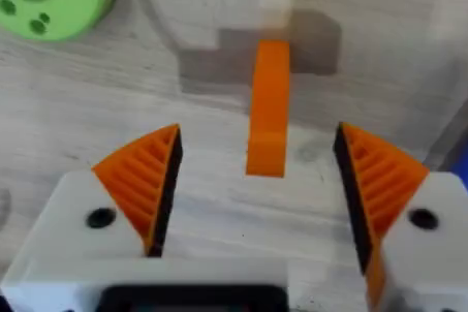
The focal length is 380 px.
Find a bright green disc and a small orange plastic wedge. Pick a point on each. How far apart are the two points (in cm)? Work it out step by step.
Bright green disc: at (49, 17), depth ≈ 22.8 cm
Small orange plastic wedge: at (267, 141), depth ≈ 18.9 cm
Offset across the image ≈ 14.9 cm
Depth offset = 22.8 - 18.9 = 3.9 cm
Distance = √(offset across the image² + depth offset²) = √(14.9² + 3.9²) = 15.4 cm
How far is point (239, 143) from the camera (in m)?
0.29
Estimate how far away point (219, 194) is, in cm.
31.8
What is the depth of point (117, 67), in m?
0.26
